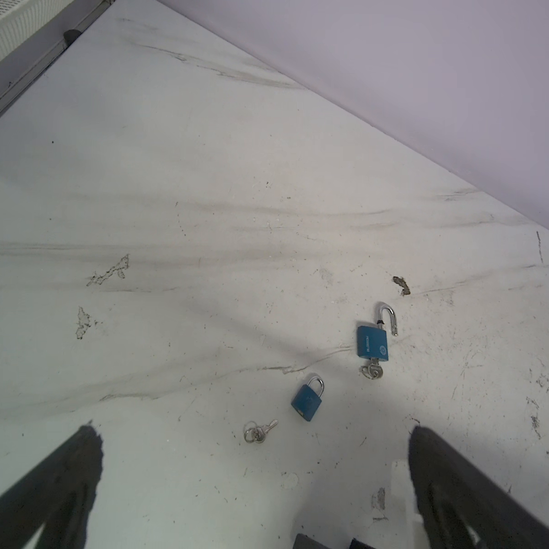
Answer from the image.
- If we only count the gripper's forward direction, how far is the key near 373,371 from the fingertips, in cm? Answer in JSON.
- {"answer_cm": 21.3}
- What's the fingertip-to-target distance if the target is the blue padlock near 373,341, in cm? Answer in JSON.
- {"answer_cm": 31.0}
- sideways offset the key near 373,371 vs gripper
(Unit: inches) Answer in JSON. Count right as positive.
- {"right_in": 5.5}
